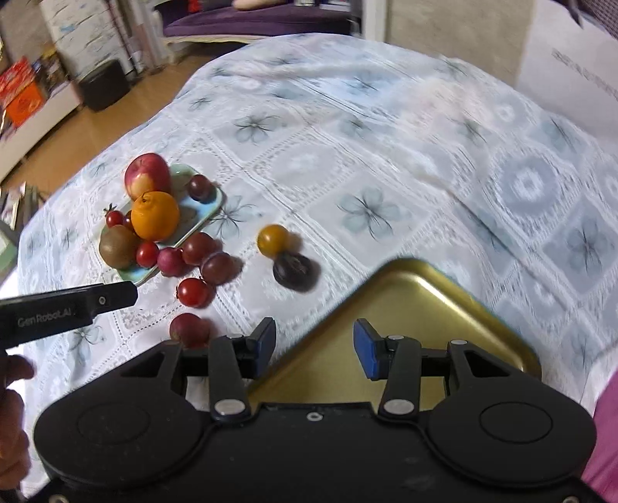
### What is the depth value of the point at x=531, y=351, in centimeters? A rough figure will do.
Its depth is about 20 cm.

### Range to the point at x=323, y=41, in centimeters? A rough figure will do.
Approximately 60 cm.

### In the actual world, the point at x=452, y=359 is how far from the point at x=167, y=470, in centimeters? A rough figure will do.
I'd say 8 cm.

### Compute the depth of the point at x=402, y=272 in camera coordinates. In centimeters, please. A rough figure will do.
28 cm, roughly.

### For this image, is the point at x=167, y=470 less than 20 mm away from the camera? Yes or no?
No

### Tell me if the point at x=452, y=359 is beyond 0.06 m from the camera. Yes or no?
Yes

